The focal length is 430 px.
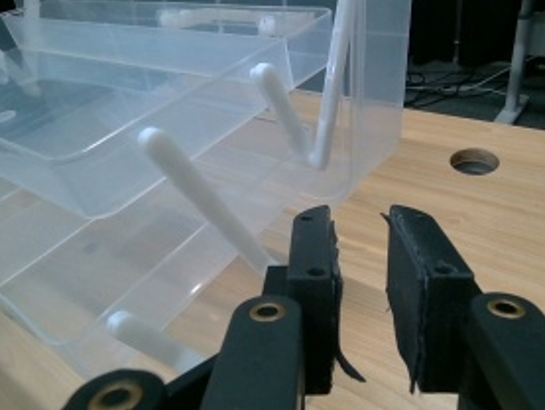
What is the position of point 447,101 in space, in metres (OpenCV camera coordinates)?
(0.770, -0.455, 1.806)

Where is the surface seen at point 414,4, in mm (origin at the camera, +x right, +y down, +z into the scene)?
(698, -986, 2044)

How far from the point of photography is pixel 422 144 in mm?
469

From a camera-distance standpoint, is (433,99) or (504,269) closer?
(504,269)

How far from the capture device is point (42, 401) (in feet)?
1.052

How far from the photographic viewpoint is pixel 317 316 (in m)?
0.075

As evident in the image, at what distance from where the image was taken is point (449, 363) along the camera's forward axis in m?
0.075

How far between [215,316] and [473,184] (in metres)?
0.270

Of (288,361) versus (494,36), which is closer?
(288,361)

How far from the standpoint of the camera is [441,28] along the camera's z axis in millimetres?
2011

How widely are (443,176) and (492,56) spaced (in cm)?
185.1

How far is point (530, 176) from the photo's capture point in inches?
15.33

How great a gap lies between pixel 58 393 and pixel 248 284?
0.508 feet

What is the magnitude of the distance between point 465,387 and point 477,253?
29.4cm

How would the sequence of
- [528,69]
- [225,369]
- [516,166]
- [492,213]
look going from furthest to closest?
[528,69], [516,166], [492,213], [225,369]

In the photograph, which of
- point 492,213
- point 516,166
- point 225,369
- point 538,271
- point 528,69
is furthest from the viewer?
point 528,69

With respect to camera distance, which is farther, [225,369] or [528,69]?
[528,69]

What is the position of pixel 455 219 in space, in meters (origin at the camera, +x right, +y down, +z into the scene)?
(0.165, 0.013, 0.368)

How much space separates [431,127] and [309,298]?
1.543 ft

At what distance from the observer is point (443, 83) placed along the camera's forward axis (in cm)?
192.3

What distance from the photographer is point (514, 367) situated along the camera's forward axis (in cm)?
5.3

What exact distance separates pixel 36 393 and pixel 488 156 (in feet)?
1.490

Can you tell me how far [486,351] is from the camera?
6.0 centimetres
